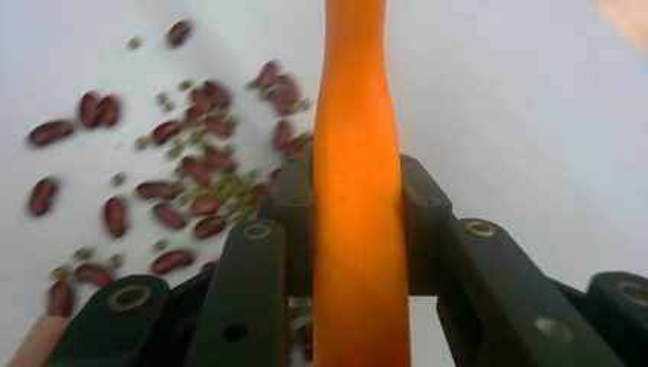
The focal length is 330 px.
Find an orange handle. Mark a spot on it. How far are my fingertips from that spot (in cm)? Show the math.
Where the fingertips would meet: at (349, 202), depth ≈ 11.2 cm
Orange handle: at (361, 317), depth ≈ 7.0 cm
Forward = object depth − fingertip depth = 7.0 − 11.2 = -4.2 cm
Right of the fingertips ≈ -0.1 cm
Down from the fingertips ≈ 2.2 cm
Total distance = √(forward² + right² + down²) = √((-4.2)² + (-0.1)² + 2.2²) = 4.7 cm
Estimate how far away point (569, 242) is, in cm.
17.7
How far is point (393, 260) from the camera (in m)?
0.073
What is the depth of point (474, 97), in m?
0.189
